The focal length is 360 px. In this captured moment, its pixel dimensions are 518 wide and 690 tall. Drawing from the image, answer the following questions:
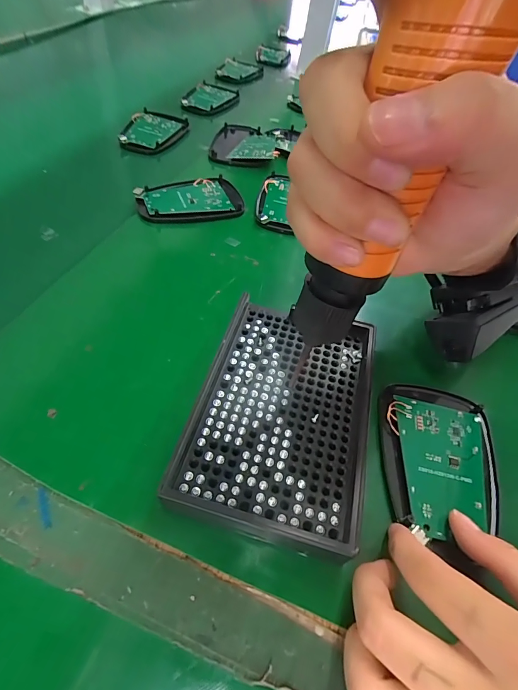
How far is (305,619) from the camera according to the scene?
155mm

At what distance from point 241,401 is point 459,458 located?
125 mm

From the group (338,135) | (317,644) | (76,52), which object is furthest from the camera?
(76,52)

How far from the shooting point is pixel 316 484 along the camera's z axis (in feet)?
0.58

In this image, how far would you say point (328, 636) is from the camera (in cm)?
15.2

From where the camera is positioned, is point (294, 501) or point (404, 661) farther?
point (294, 501)

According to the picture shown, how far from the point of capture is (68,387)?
213 mm

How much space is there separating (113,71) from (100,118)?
3.59 inches

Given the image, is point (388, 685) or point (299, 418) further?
point (299, 418)

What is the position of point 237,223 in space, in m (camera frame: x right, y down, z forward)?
(-0.019, -0.111, 0.328)

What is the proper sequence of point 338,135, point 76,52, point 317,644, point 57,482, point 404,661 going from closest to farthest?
point 338,135 → point 404,661 → point 317,644 → point 57,482 → point 76,52

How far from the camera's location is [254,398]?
20.3 cm

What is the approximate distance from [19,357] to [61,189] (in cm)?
76.3

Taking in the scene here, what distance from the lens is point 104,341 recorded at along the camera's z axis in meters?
0.24

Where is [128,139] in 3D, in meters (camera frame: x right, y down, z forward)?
(-0.146, -0.230, 0.403)

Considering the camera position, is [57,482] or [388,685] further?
[57,482]

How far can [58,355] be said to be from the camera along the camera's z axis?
0.23 metres

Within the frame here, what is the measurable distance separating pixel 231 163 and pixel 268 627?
40.5 centimetres

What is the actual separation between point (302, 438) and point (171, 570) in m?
0.09

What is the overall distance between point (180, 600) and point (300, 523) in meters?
0.06

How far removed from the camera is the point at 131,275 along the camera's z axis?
0.28 m

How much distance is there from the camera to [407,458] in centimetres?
19.8

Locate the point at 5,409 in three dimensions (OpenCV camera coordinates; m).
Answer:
(-0.142, 0.036, 0.201)
